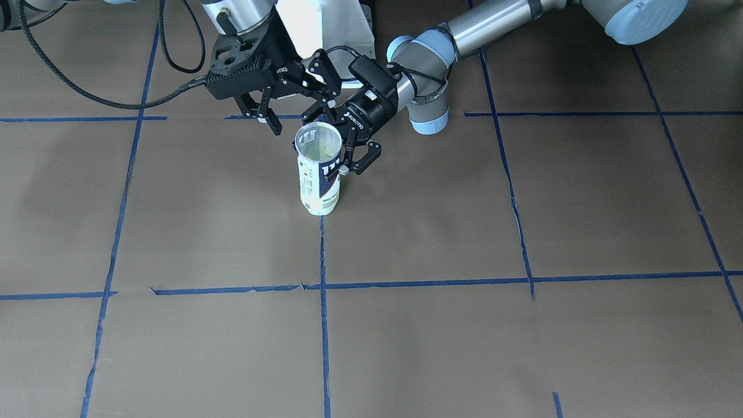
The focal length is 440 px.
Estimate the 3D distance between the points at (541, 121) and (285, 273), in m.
0.678
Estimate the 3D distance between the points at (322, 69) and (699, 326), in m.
0.840
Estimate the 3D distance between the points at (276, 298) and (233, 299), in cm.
7.8
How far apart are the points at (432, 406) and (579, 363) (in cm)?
28.0
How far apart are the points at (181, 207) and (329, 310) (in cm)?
36.5
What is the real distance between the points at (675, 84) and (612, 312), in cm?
63.6
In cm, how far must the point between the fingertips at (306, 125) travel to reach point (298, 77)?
9.2
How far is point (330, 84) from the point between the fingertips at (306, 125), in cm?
9.4
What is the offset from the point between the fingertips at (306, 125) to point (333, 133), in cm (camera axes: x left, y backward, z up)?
-3.6, -9.1, 0.9
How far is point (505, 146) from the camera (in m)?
0.986
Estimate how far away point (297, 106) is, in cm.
100.4
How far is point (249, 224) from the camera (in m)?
0.880
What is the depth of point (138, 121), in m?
0.967
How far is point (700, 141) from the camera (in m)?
1.020
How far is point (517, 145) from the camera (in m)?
0.987
